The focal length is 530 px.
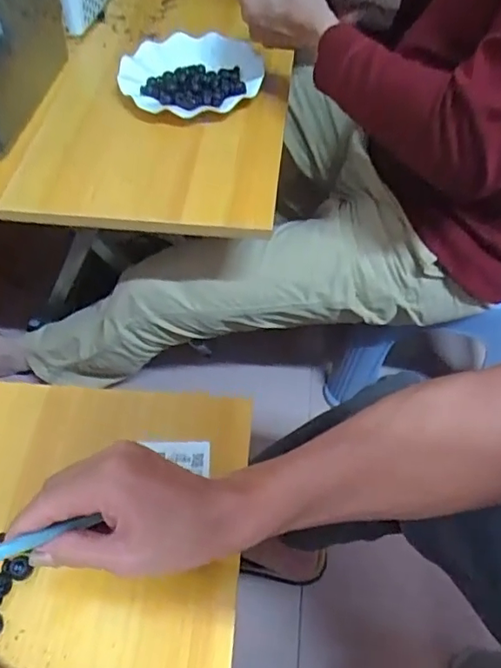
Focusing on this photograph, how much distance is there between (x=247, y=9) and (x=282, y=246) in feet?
0.849

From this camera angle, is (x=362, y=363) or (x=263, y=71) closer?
(x=263, y=71)

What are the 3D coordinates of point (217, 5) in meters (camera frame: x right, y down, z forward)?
(-0.050, -0.497, 0.862)

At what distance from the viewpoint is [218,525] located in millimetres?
316

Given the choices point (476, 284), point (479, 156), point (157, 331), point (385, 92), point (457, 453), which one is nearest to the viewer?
point (457, 453)

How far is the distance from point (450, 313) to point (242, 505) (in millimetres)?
494

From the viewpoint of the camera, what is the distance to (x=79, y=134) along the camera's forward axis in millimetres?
635

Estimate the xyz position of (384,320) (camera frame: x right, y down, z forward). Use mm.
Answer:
(180, -16, 732)

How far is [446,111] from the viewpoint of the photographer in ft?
1.629

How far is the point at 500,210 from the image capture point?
0.615 metres

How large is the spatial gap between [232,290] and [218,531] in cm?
43.0

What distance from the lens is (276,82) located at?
730 millimetres

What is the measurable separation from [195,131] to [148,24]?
317mm

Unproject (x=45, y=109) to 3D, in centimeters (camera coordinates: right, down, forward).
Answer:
(-24.7, -26.8, 66.4)

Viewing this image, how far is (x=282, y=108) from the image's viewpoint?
0.733 m

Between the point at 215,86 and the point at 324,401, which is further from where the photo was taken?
the point at 324,401

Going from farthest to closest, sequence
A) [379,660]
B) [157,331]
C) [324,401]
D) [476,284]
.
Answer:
[324,401] → [379,660] → [157,331] → [476,284]

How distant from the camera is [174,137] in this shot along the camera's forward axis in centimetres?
66.0

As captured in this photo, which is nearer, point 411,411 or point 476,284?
point 411,411

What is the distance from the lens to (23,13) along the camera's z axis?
76.4 cm

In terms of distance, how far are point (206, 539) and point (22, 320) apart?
3.521ft

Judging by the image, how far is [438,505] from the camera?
13.95 inches

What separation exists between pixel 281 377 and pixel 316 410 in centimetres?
9.5
